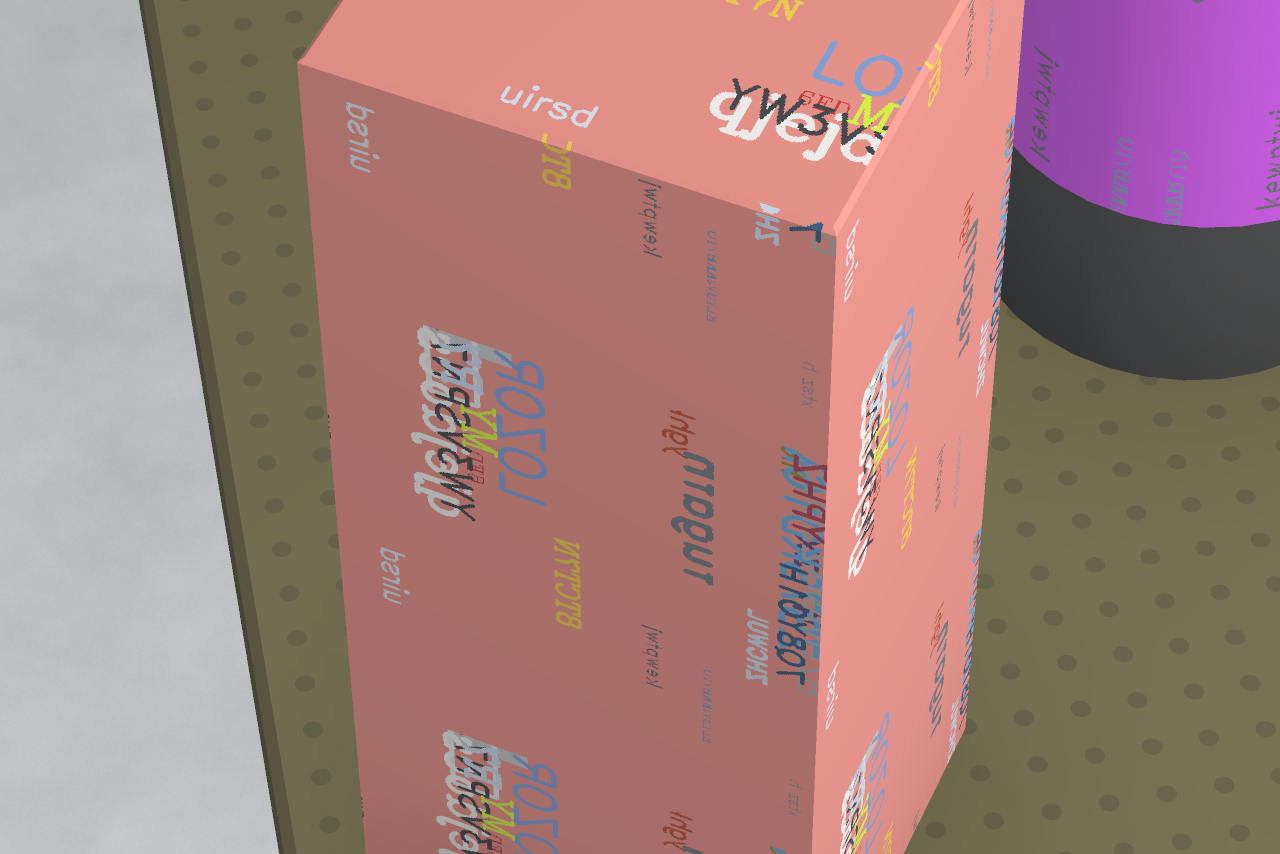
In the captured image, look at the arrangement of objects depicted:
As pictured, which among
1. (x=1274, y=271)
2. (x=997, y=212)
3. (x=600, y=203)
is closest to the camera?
(x=600, y=203)

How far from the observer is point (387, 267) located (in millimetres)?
635

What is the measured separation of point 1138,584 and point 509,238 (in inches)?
8.38

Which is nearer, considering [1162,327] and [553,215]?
[553,215]

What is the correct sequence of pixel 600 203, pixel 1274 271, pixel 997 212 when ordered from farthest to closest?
1. pixel 1274 271
2. pixel 997 212
3. pixel 600 203

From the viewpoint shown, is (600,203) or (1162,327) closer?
(600,203)

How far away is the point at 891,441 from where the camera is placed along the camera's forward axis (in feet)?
2.158

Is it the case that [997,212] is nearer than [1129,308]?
Yes

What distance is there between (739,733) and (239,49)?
0.247 meters

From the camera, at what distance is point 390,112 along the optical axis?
2.002 feet

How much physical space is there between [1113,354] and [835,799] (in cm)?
15.4

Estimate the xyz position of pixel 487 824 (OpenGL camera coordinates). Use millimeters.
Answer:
(-23, -61, -727)

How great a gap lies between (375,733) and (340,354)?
8.9cm

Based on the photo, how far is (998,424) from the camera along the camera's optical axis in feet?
2.695

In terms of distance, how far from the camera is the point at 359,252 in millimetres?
635

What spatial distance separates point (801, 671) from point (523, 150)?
98 mm

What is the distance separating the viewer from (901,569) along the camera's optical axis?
69.1 centimetres

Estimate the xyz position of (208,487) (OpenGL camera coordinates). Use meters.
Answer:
(-0.160, -0.022, -1.753)

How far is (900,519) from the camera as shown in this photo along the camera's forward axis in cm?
68.0

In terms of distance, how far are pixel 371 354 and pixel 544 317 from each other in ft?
0.110

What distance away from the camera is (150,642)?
170.7 centimetres

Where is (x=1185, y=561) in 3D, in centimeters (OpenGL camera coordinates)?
(9.3, -2.3, -80.2)

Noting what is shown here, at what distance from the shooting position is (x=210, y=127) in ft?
2.847
